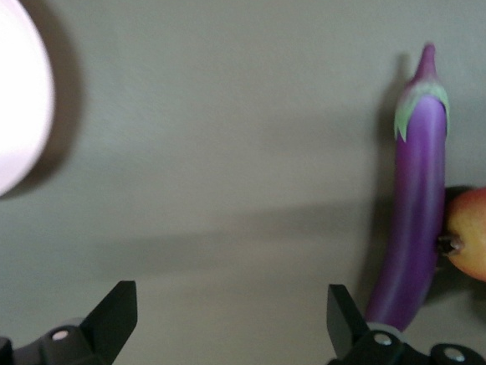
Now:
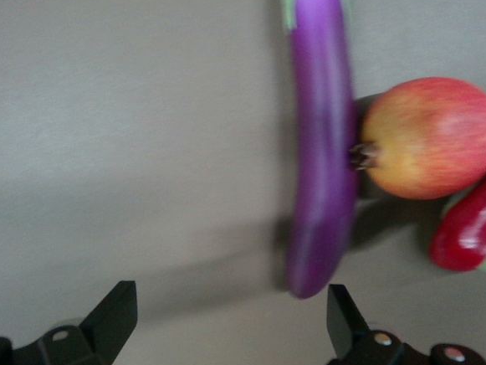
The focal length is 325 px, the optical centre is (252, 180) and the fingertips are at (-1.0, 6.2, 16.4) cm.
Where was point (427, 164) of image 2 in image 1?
out of view
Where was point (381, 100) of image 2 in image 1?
[467, 204]
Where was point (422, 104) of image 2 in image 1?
out of view
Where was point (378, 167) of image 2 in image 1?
[460, 255]
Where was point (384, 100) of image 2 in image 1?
[470, 204]
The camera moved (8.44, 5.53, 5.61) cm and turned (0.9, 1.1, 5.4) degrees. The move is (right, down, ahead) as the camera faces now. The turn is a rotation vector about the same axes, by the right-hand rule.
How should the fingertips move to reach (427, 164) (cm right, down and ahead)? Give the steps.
In image 1: out of view, so can't triangulate
Estimated depth ≈ 17.5 cm
Right of the camera = (x - centre x) × depth / focal length = (427 - 252) × 17.5 / 325 = 9.4 cm
Down from the camera = (y - centre y) × depth / focal length = (164 - 180) × 17.5 / 325 = -0.9 cm
Offset = (right, down, depth) - fingertips = (9.4, -0.9, 17.5) - (-1.0, 6.2, 16.4) = (10.4, -7.1, 1.1) cm
Would closing now pinch that exact spot? no
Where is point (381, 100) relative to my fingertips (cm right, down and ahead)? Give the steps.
In image 1: (467, 204)
Lens distortion: small
Without the rotation = (467, 204) rotated by (-0.9, -1.1, -5.4) degrees = (460, 189)
Parallax in y = 189 - 100 = 89 px
Pixels from centre = 189 - 180 = 9 px
Depth = (focal length × move down - pixels from centre × move ahead) / parallax = (325 × 5.53 - 9 × 5.61) / 89 = (1797.25 - 50.49) / 89 = 1746.76 / 89 = 19.6 cm
Right of the camera = (x - centre x) × depth / focal length = (381 - 252) × 19.6 / 325 = 7.8 cm
Down from the camera = (y - centre y) × depth / focal length = (100 - 180) × 19.6 / 325 = -4.8 cm
Offset = (right, down, depth) - fingertips = (7.8, -4.8, 19.6) - (-1.0, 6.2, 16.4) = (8.8, -11.0, 3.2) cm
Would closing now pinch that exact spot? no
